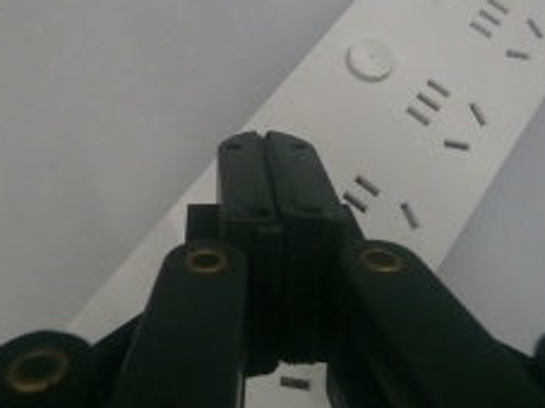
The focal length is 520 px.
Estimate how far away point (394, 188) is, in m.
0.153
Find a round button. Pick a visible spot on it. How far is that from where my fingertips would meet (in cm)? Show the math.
Where the fingertips would meet: pixel (246, 171), depth ≈ 11.2 cm
Round button: pixel (370, 58), depth ≈ 16.8 cm
Forward = object depth - fingertip depth = 16.8 - 11.2 = 5.6 cm
Right of the fingertips ≈ 4.4 cm
Down from the fingertips ≈ -3.3 cm
Distance = √(forward² + right² + down²) = √(5.6² + 4.4² + (-3.3)²) = 7.8 cm
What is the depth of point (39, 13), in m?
0.205
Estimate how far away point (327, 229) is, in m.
0.074
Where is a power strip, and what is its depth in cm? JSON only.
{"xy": [414, 94], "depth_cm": 16.6}
